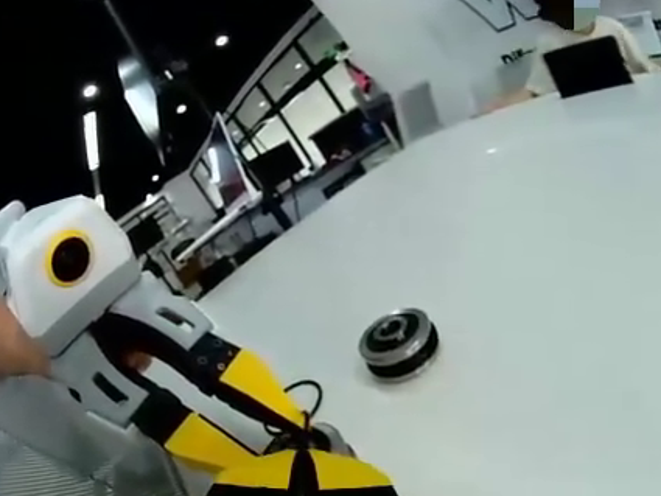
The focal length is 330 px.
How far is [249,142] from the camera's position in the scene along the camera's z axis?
4613 mm

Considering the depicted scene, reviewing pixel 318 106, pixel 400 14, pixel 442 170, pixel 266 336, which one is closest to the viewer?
pixel 266 336

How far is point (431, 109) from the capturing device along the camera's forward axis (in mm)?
1772

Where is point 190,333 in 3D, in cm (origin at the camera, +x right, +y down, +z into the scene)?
(-7.0, 4.2, 15.1)

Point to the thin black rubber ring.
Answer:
(297,394)

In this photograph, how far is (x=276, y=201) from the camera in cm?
93.0

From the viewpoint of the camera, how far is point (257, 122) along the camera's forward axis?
4.362 meters

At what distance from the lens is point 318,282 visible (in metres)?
0.366

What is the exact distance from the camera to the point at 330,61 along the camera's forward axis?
321.7cm

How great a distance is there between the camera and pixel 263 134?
4.415 meters

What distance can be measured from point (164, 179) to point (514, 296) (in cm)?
522.5

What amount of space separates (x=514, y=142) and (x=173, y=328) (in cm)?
56.2

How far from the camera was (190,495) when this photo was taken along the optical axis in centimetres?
14.1

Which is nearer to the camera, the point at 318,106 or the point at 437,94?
the point at 437,94

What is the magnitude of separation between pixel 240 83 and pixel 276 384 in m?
4.400

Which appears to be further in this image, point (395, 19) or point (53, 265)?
point (395, 19)

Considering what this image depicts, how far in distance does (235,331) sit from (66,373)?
0.246m

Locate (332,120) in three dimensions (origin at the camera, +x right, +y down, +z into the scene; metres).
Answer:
(0.038, -1.490, 3.644)
